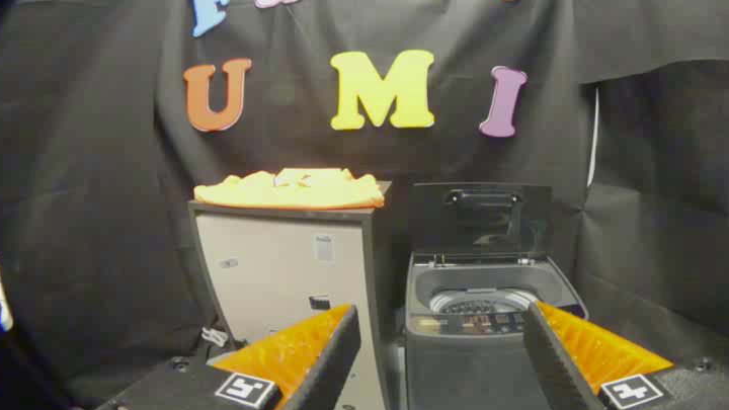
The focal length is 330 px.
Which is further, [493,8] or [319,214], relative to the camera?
[493,8]

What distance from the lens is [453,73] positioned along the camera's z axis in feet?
3.27

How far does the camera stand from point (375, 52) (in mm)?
1001

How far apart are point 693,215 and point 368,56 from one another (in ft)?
3.76

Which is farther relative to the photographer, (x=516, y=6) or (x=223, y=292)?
(x=516, y=6)

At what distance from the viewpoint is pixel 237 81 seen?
107.9cm

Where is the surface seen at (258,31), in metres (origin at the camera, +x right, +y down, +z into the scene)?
(-0.451, -0.715, 1.020)

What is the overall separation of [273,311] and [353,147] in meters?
0.69

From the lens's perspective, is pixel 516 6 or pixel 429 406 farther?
pixel 516 6

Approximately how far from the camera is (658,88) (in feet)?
1.86

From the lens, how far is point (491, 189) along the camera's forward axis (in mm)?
728

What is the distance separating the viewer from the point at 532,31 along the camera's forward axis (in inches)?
35.14

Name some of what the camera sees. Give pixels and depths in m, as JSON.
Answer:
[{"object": "beige cabinet", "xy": [287, 290], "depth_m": 0.595}, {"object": "small grey top-loading washing machine", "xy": [469, 381], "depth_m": 0.529}, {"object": "folded yellow garment", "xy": [290, 189], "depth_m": 0.625}]

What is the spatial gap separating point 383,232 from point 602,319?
2.846ft

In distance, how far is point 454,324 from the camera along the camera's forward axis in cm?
55.8

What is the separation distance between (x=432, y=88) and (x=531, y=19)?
1.616 feet

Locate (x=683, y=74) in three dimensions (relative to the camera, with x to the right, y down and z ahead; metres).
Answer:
(0.792, -0.385, 0.457)

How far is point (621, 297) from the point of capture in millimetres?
758
